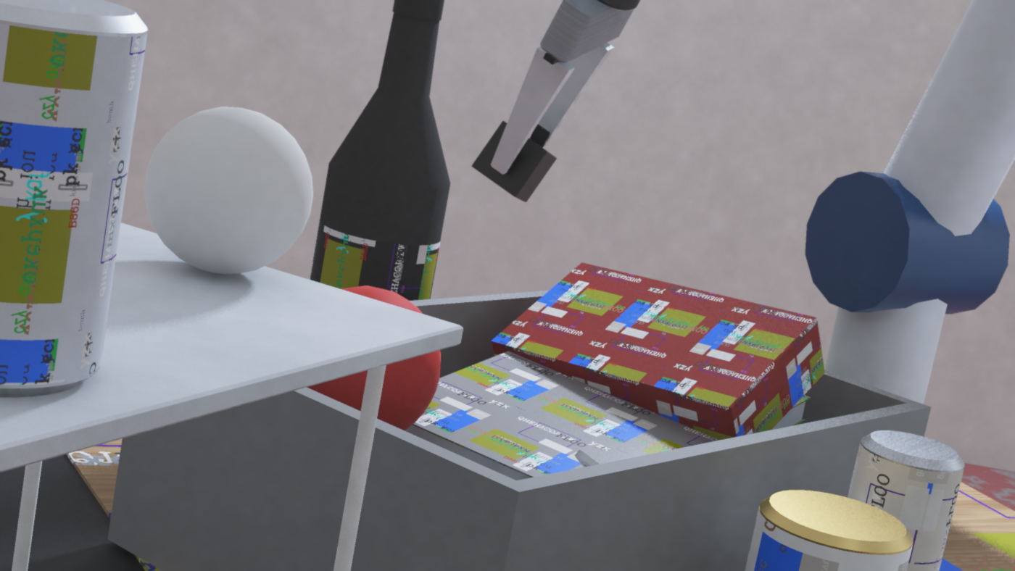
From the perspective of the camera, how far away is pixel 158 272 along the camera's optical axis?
69.6 centimetres

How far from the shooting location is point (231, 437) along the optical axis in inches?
35.37

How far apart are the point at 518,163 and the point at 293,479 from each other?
2.481ft

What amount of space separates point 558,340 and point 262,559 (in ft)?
0.866

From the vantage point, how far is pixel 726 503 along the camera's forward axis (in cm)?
92.1

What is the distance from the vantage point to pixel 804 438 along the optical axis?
0.964m

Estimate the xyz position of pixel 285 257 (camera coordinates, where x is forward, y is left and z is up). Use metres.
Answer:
(3.854, 0.468, 0.059)

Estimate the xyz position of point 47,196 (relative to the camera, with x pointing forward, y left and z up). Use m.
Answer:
(0.504, 0.127, 0.025)

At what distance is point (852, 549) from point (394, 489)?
0.212 metres

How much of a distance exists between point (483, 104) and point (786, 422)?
276.2cm

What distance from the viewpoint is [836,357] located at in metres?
1.257

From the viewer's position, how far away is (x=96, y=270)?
20.71 inches

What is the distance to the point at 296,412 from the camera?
868 mm

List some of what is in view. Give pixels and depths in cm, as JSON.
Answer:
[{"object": "block", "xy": [520, 168], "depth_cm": 159.2}]

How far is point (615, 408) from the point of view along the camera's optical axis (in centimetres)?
103.2

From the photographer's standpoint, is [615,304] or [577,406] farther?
[615,304]

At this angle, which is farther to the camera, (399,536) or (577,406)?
(577,406)

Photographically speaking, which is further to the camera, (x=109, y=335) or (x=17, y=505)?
(x=17, y=505)
